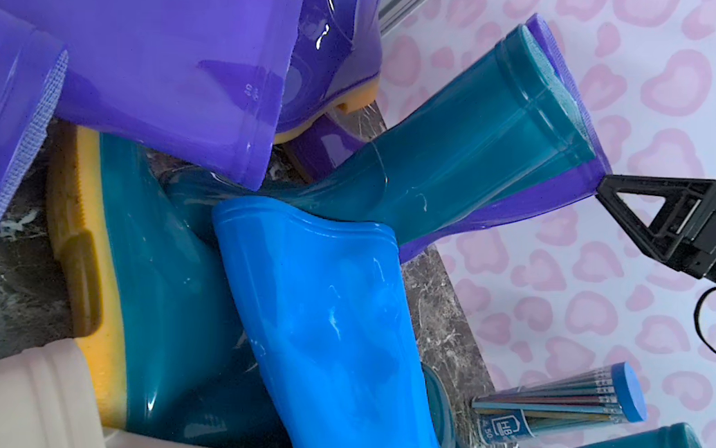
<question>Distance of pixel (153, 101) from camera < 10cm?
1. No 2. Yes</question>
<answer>1.</answer>
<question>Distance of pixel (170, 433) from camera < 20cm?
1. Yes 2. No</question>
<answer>2.</answer>
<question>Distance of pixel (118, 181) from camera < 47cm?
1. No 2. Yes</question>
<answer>2.</answer>
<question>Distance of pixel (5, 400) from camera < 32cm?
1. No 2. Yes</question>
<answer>2.</answer>
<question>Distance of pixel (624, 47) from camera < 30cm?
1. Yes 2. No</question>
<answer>2.</answer>
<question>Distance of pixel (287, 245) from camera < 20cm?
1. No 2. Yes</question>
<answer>1.</answer>
